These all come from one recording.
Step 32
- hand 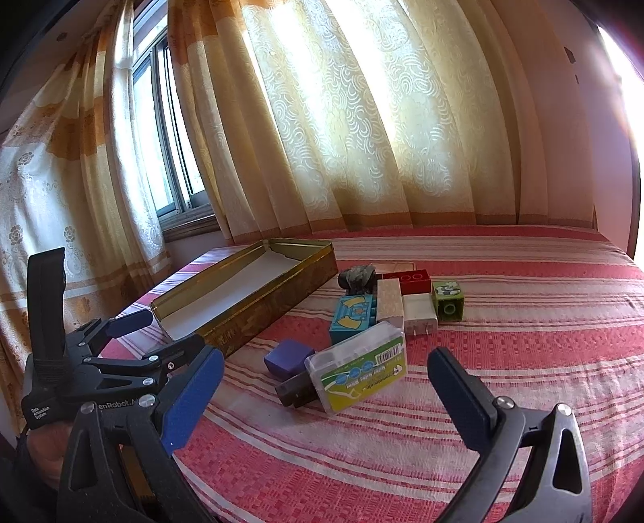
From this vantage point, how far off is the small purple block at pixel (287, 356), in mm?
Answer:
Around 231mm.
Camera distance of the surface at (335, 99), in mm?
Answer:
It's roughly 439mm from the lens.
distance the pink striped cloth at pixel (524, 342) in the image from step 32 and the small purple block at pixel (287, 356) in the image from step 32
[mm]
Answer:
They're about 241mm apart.
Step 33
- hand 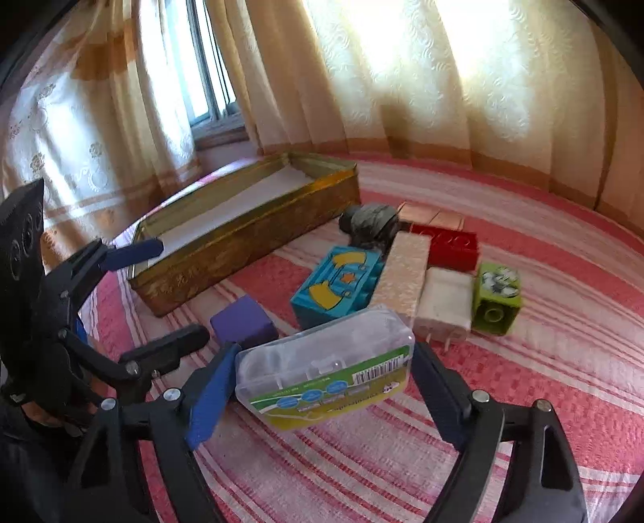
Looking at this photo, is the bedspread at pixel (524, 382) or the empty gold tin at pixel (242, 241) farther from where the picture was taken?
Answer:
the empty gold tin
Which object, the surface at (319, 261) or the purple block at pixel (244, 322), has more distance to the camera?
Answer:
The farther one is the surface at (319, 261).
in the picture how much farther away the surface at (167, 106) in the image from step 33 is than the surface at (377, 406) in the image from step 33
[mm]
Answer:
534mm farther.
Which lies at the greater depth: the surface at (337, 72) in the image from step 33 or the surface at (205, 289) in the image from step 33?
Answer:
The surface at (337, 72) in the image from step 33 is further away.
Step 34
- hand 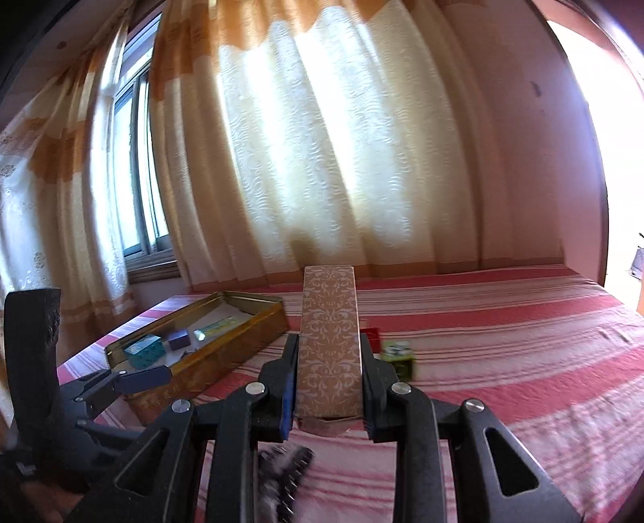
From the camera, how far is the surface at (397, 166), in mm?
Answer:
About 444mm.
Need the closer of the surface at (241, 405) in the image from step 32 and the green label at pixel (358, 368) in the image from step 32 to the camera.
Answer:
The green label at pixel (358, 368) in the image from step 32, it seems.
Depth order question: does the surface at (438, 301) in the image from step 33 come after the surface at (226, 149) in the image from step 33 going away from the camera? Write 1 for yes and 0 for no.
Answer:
0
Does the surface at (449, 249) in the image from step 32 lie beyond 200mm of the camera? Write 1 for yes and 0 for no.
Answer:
1
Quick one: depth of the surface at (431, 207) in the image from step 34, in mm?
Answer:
Its depth is about 480mm.
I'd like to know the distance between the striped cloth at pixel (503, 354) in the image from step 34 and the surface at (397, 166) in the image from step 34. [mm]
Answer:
It comes to 388mm.
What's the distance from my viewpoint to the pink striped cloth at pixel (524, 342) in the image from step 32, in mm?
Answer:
It's 182mm away.
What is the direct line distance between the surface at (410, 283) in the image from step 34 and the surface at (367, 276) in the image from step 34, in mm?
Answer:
That's roughly 105mm.
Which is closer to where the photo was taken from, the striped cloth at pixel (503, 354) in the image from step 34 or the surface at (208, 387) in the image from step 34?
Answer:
That's the striped cloth at pixel (503, 354) in the image from step 34.
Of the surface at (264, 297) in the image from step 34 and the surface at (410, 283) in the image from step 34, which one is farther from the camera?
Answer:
The surface at (410, 283) in the image from step 34 is more distant.
